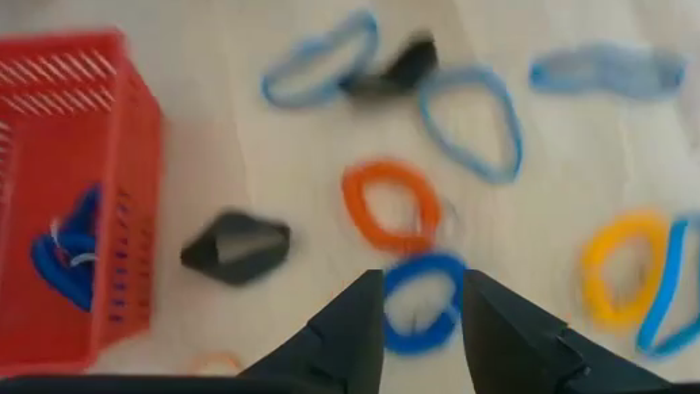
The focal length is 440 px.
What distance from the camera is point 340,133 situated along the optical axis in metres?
0.25

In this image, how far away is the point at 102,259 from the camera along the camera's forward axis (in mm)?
189

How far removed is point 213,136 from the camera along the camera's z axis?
257mm

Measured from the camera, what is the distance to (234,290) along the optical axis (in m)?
0.23

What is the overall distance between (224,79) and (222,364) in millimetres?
160

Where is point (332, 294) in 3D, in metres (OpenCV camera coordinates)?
(-0.009, 0.050, 0.224)

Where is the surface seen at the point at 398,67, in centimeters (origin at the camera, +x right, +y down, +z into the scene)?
(2.6, -6.8, 23.2)

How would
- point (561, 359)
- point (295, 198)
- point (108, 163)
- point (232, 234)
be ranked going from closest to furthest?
1. point (561, 359)
2. point (108, 163)
3. point (232, 234)
4. point (295, 198)

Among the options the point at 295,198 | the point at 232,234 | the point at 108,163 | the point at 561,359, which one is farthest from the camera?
the point at 295,198

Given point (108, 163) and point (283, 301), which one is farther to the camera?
point (283, 301)

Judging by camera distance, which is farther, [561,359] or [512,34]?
[512,34]

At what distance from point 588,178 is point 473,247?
7.1 centimetres

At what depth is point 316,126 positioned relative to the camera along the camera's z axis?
25.0 cm

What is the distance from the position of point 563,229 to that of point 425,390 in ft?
0.35

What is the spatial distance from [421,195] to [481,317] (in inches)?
5.63

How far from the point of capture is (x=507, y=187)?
226 millimetres

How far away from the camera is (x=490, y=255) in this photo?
218 millimetres

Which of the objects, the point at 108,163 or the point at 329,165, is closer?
the point at 108,163

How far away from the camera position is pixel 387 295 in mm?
216

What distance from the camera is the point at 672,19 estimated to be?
239mm

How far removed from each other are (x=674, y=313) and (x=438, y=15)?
203 mm

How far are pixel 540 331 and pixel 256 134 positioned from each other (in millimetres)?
210

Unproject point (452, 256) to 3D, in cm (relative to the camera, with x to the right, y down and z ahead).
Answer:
(5.2, 3.0, 21.7)
